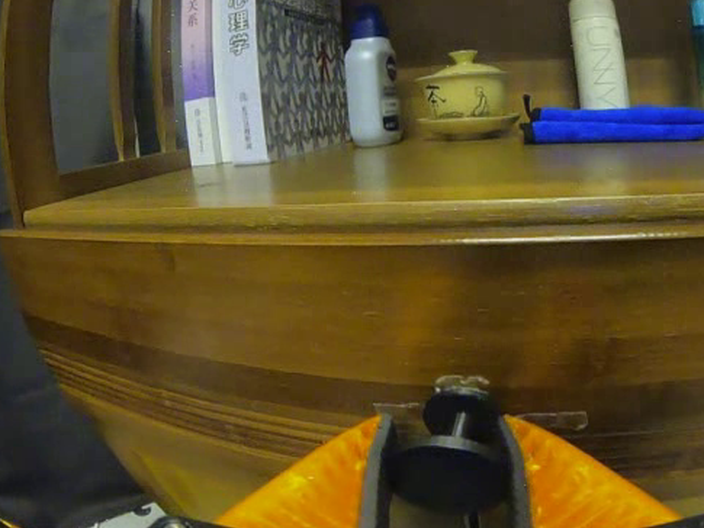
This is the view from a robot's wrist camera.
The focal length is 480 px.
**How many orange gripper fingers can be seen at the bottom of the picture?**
There are two orange gripper fingers.

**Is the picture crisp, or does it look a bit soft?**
A bit soft and grainy

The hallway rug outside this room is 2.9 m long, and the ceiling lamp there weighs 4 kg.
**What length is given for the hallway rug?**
2.9 m

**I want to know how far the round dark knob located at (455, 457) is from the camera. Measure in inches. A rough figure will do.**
5 inches.

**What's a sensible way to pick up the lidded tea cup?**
Gently, keeping the lid and saucer steady

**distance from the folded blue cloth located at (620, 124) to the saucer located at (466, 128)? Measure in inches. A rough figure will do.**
5 inches.

